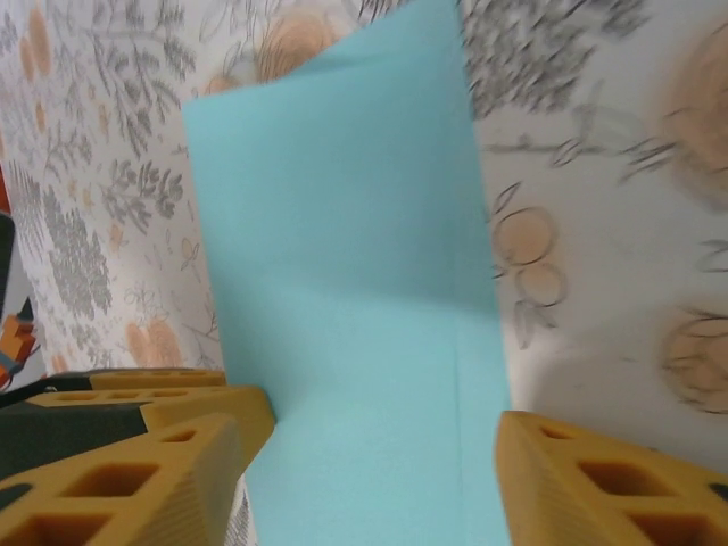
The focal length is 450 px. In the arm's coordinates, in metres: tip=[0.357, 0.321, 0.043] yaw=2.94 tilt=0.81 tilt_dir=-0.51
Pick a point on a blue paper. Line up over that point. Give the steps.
Blue paper: at (337, 173)
Spot straight below the gripper: (441, 391)
Error right in the image ≈ -0.033 m
Error up in the image ≈ 0.052 m
Image right, in the arm's axes = (cos(yaw), sin(yaw)) = (cos(2.94), sin(2.94)) = (-0.980, 0.200)
Image up, in the arm's axes = (-sin(yaw), cos(yaw)) = (-0.200, -0.980)
Move = error right · image right + error up · image up = -0.033 · (-0.980, 0.200) + 0.052 · (-0.200, -0.980) = (0.022, -0.058) m
Target = tip + move = (0.357, 0.321) + (0.022, -0.058) = (0.379, 0.263) m
Distance to move = √(0.022² + (-0.058)²) = 0.062 m
Lined up before moving (within 0.02 m)? 0.062 ≥ 0.02, so no
